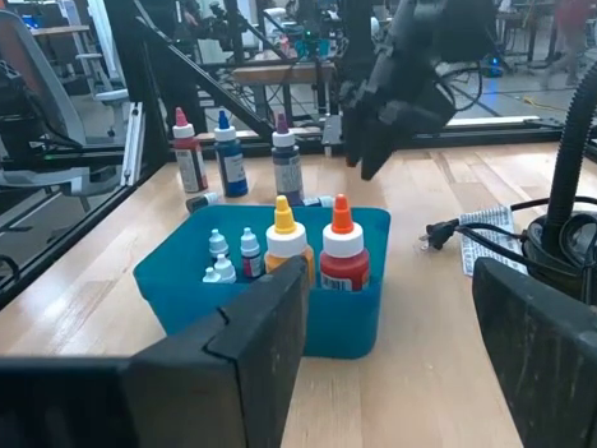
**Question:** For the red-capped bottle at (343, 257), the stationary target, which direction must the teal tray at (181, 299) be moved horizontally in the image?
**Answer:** Right

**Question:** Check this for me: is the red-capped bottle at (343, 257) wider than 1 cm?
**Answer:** Yes

